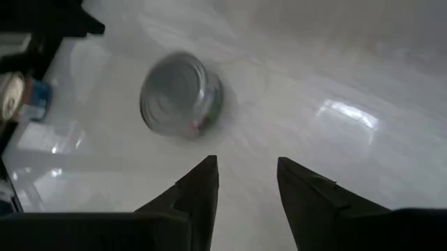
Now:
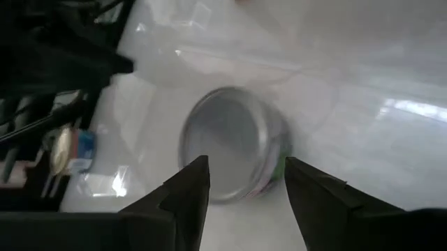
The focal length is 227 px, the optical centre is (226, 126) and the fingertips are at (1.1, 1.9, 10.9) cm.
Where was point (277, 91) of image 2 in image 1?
[221, 68]
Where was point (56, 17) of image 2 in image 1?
out of view
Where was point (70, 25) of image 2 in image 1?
out of view
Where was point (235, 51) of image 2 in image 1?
[191, 31]
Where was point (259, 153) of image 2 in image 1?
[199, 103]
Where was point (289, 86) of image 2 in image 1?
[233, 68]
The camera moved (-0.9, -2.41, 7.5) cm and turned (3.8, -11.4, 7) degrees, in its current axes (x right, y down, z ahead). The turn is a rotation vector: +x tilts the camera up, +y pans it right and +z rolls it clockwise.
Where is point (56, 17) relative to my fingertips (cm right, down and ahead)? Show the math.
Match in image 1: out of view, so can't triangulate
Depth: about 18.0 cm
Right of the camera: about -13.7 cm
Down from the camera: about -8.8 cm
From the fingertips = (right, down, depth) - fingertips = (-13.7, -8.8, 18.0) - (1.1, 1.9, 10.9) = (-14.8, -10.7, 7.1) cm
Would closing now pinch that exact spot? no
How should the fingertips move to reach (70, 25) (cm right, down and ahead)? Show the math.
Match in image 1: out of view, so can't triangulate
Depth: about 18.3 cm
Right of the camera: about -12.8 cm
Down from the camera: about -8.3 cm
From the fingertips = (right, down, depth) - fingertips = (-12.8, -8.3, 18.3) - (1.1, 1.9, 10.9) = (-13.9, -10.2, 7.4) cm
Would closing now pinch that exact spot? no
